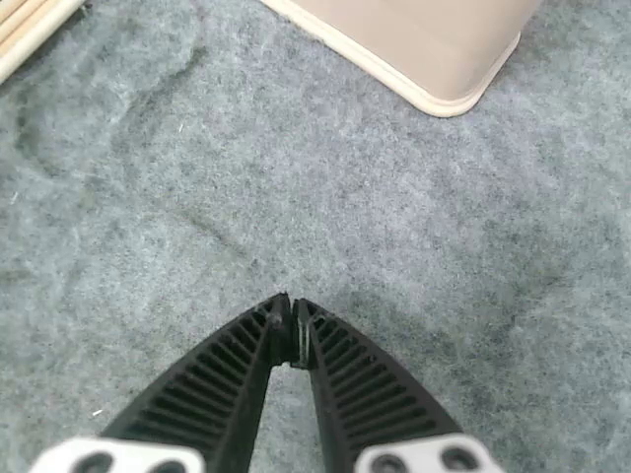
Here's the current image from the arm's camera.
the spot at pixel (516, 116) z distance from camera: 193 mm
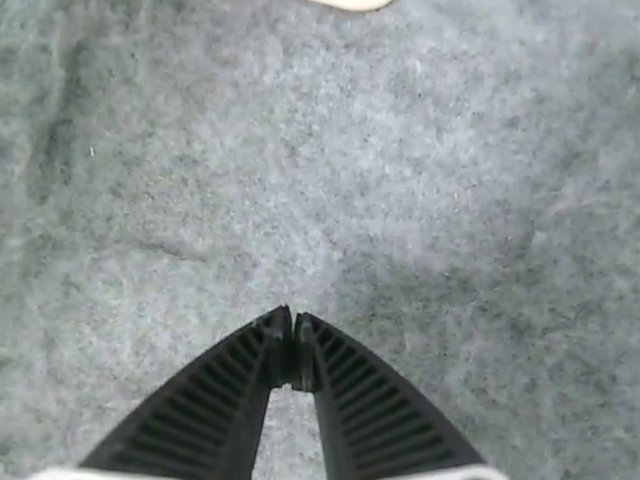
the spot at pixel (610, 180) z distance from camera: 149 mm
